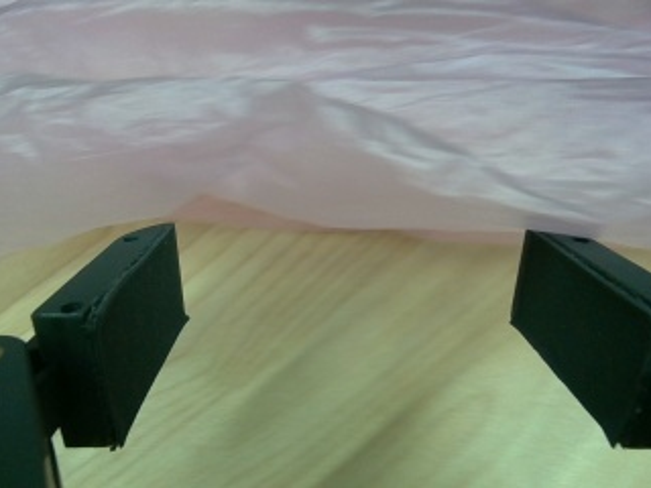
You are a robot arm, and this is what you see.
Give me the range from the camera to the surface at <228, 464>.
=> 12.0 centimetres
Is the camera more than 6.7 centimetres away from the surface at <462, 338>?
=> yes
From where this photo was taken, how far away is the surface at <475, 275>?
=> 15.0 centimetres
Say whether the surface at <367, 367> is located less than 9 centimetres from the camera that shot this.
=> no
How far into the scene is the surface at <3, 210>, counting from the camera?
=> 14.3 centimetres
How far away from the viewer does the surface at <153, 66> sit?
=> 16.9 centimetres
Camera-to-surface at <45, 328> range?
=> 6.5 centimetres
